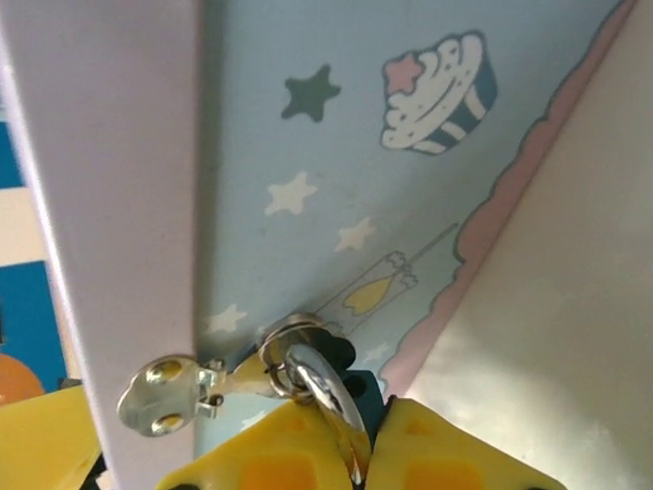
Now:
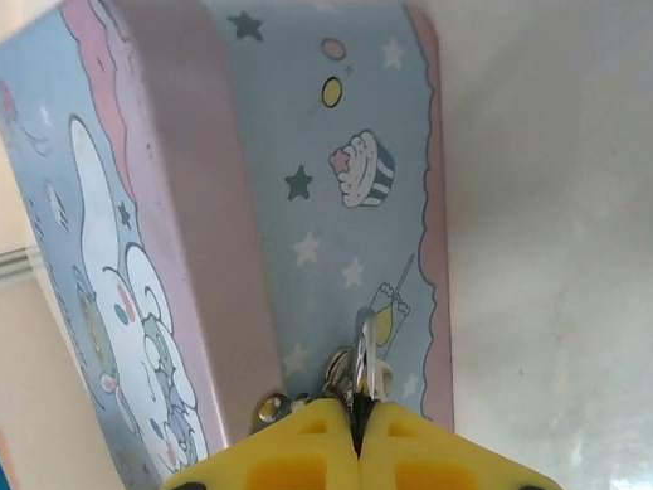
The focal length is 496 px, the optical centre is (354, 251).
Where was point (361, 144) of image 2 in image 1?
moved
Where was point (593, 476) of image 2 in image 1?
out of view
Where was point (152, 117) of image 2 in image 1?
out of view
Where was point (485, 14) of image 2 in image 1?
out of view
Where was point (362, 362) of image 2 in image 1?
moved
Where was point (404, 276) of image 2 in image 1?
moved
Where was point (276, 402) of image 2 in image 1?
moved
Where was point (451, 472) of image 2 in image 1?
on the gripper
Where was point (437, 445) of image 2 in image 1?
on the gripper
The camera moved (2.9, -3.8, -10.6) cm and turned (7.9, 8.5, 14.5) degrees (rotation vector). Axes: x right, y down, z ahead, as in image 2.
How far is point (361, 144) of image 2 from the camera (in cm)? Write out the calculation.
In image 1: it moved, so can't triangulate
Estimated depth ≈ 10.4 cm
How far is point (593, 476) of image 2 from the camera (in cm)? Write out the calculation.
In image 1: out of view, so can't triangulate
Estimated depth ≈ 12.5 cm
